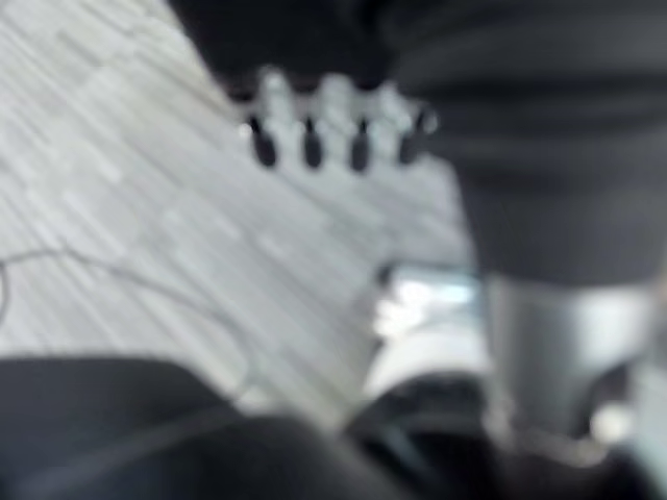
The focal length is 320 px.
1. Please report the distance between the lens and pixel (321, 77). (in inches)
3.3 inches
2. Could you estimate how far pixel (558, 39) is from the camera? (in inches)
2.9 inches
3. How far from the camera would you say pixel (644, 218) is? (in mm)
103 millimeters
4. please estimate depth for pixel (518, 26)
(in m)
0.074 meters
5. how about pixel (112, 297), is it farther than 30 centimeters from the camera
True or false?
true
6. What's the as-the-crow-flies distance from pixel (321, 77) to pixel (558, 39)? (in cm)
5.5 centimeters
